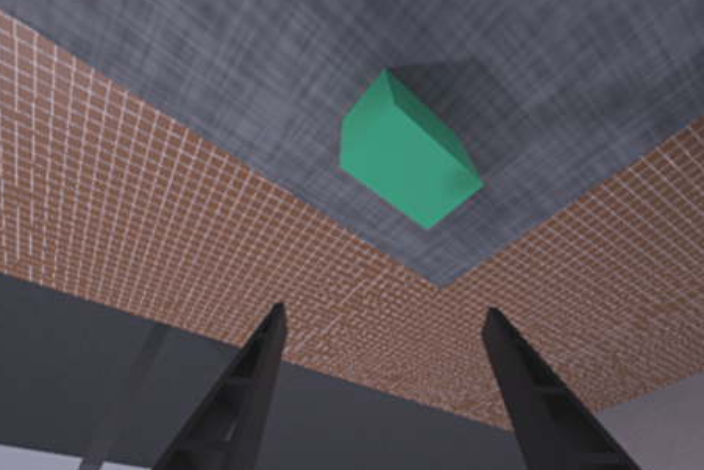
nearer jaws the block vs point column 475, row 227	The block.
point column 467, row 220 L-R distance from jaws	Right 8.9 centimeters.
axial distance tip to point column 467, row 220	18.0 centimeters.
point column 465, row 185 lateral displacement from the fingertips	Right 5.3 centimeters.
